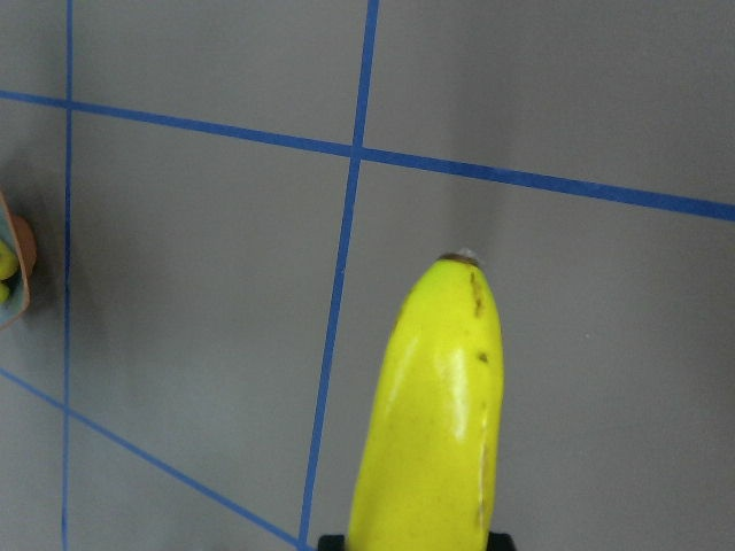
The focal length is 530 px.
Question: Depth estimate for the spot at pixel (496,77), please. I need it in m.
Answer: I'd estimate 0.386 m.

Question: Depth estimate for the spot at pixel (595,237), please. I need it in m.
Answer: I'd estimate 0.371 m.

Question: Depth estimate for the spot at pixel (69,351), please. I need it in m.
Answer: I'd estimate 0.707 m.

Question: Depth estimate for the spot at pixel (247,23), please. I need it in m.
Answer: I'd estimate 0.485 m.

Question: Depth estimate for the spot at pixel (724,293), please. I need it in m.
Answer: I'd estimate 0.339 m.

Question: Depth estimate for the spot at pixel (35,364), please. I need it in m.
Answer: I'd estimate 0.753 m.

